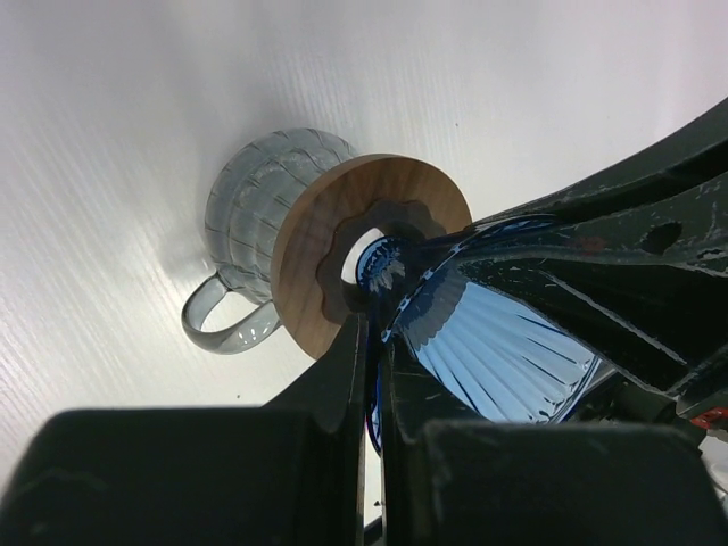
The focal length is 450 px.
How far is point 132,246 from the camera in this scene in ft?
0.779

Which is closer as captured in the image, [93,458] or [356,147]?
[93,458]

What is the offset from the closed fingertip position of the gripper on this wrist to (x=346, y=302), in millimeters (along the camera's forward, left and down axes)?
(39, 11, -7)

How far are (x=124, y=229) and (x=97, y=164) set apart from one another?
0.035m

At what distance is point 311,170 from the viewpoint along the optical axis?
8.85 inches

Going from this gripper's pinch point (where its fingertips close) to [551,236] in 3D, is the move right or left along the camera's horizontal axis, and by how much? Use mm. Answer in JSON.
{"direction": "right", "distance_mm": 51}

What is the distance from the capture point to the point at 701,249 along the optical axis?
0.093 m

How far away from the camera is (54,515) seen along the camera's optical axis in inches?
1.16

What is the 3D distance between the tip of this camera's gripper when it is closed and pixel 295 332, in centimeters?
4.6

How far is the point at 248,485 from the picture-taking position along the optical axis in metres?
0.031

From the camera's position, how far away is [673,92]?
1.409 feet

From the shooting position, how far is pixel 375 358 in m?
0.110

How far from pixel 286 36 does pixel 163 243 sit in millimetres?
132

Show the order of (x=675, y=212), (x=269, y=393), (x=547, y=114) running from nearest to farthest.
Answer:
(x=675, y=212) → (x=269, y=393) → (x=547, y=114)

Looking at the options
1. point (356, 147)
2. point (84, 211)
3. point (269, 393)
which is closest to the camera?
point (84, 211)

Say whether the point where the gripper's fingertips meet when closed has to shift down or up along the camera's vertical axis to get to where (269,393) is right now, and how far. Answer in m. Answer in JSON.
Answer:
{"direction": "down", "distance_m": 0.066}

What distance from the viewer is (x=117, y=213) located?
0.229 m

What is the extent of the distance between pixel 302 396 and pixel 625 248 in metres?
0.084

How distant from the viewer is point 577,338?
0.141m

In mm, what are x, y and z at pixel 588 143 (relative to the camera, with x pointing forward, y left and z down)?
(393, -195, -116)

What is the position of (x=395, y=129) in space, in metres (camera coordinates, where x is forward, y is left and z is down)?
(0.292, -0.017, -0.095)

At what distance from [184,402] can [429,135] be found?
0.789ft

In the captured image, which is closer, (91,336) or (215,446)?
(215,446)

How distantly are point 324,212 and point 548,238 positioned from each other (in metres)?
0.082

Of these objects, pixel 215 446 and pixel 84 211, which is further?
pixel 84 211

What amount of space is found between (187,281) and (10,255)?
0.082 meters

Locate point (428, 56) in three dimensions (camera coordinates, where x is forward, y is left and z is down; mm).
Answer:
(286, -38, -141)
